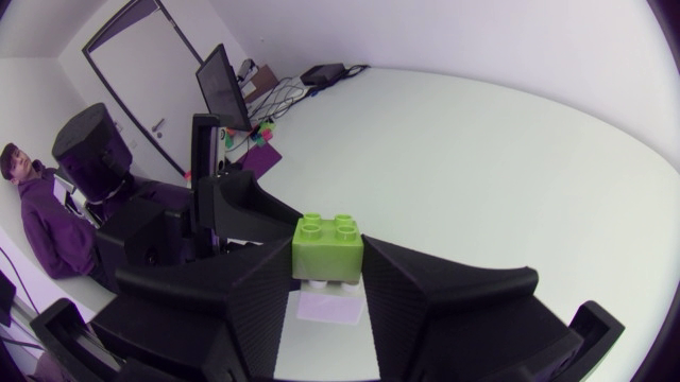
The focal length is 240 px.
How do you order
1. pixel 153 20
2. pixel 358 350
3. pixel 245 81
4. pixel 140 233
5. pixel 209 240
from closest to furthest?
pixel 140 233 → pixel 209 240 → pixel 358 350 → pixel 245 81 → pixel 153 20

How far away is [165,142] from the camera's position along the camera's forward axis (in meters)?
1.998

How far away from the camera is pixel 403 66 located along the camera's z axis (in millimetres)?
792

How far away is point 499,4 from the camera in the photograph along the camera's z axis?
336 mm

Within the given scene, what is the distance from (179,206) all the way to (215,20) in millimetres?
2698

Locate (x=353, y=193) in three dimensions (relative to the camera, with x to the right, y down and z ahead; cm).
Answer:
(4.7, 3.1, 50.8)

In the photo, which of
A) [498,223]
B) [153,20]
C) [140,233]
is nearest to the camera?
[140,233]

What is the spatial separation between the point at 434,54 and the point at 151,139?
265.0cm

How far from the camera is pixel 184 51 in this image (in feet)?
6.070

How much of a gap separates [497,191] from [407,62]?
0.604m

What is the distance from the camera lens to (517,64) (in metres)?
0.417

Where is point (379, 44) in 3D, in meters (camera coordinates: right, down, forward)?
(0.182, -0.505, 0.794)

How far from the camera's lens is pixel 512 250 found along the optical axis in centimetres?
26.9

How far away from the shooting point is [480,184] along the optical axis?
370 mm

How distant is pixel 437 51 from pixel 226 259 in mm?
778

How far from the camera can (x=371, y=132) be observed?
62.6cm

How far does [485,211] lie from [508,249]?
80 mm

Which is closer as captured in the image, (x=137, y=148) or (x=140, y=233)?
(x=140, y=233)

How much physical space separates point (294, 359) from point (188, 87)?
8.161 feet

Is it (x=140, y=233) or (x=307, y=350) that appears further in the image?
(x=307, y=350)

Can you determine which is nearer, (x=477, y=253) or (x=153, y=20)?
(x=477, y=253)

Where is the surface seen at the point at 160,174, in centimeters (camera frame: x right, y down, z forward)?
(-191.0, -4.7, 223.6)

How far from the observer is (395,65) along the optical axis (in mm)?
822
